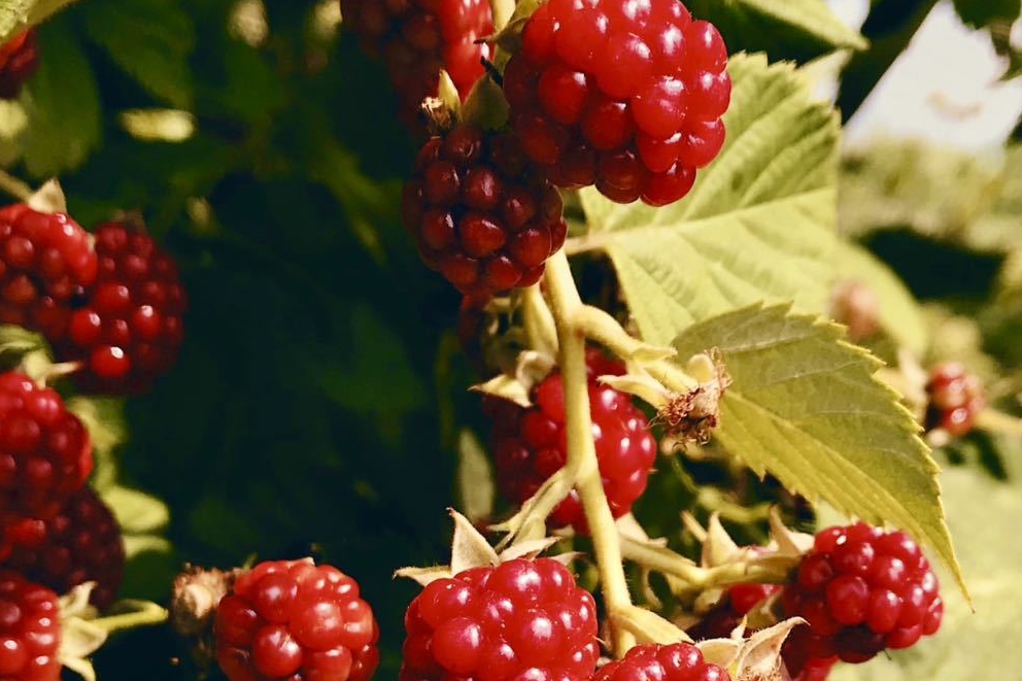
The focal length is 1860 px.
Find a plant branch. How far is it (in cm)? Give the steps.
Pixel: (584, 443)
Edge pixels: (554, 253), (621, 650)
Size in the image = sqrt((621 - 554)**2 + (650 - 253)**2) = 403 px
Real size ~ 3.7 cm
Depth = focal length * real size / size in the image = 1860 * 3.7 / 403 = 17.1 cm
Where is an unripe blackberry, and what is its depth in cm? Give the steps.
Pixel: (619, 92)
Edge pixels: (527, 21), (710, 161)
Size in the image = sqrt((710 - 527)**2 + (161 - 21)**2) = 230 px
Real size ~ 1.9 cm
Depth = focal length * real size / size in the image = 1860 * 1.9 / 230 = 15.4 cm
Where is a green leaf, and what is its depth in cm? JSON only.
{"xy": [1005, 622], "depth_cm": 25.2}
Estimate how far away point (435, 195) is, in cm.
16.2
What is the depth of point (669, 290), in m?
0.205
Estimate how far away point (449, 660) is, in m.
0.154
